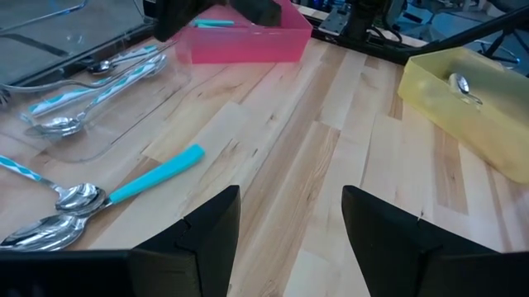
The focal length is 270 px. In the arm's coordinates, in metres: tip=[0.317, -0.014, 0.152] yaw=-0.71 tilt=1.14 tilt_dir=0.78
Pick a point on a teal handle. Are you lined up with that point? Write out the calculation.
Teal handle: at (183, 162)
Going straight down, the gripper lands: below the picture
Offset right in the picture ≈ -0.084 m
Offset up in the picture ≈ 0.144 m
Picture right, in the arm's axes = (cos(yaw), sin(yaw)) = (cos(-0.71), sin(-0.71)) = (0.758, -0.652)
Picture up, in the arm's axes = (-sin(yaw), cos(yaw)) = (0.652, 0.758)
Move = offset right × picture right + offset up × picture up = -0.084 × (0.758, -0.652) + 0.144 × (0.652, 0.758) = (0.030, 0.164) m
Goal = tip + move = (0.317, -0.014) + (0.030, 0.164) = (0.347, 0.150) m
Distance to move = √(0.030² + 0.164²) = 0.167 m
Lined up (within 0.02 m)? 0.167 ≥ 0.02, so no
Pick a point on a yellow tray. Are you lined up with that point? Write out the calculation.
Yellow tray: at (489, 126)
Going straight down, the gripper lands: below the picture
Offset right in the picture ≈ 0.326 m
Offset up in the picture ≈ 0.226 m
Picture right, in the arm's axes = (cos(yaw), sin(yaw)) = (cos(-0.71), sin(-0.71)) = (0.758, -0.652)
Picture up, in the arm's axes = (-sin(yaw), cos(yaw)) = (0.652, 0.758)
Move = offset right × picture right + offset up × picture up = 0.326 × (0.758, -0.652) + 0.226 × (0.652, 0.758) = (0.394, -0.041) m
Goal = tip + move = (0.317, -0.014) + (0.394, -0.041) = (0.711, -0.055) m
Distance to move = √(0.394² + (-0.041)²) = 0.396 m
Lined up (within 0.02 m)? 0.396 ≥ 0.02, so no
